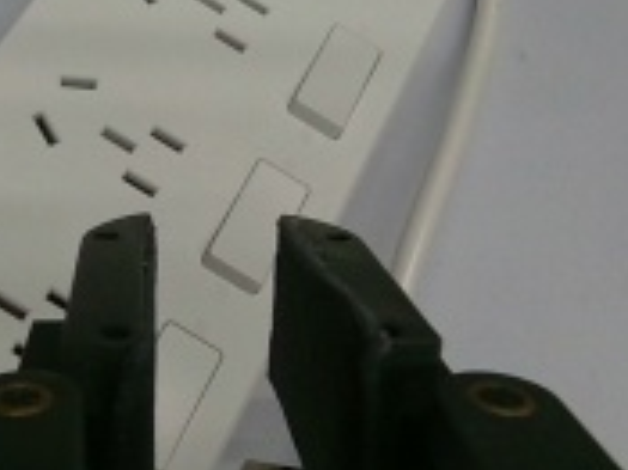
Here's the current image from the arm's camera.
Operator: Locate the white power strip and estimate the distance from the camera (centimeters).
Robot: (120,116), 16.6 centimetres
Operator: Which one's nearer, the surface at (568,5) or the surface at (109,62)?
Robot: the surface at (109,62)
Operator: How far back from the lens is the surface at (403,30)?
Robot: 20.2 centimetres
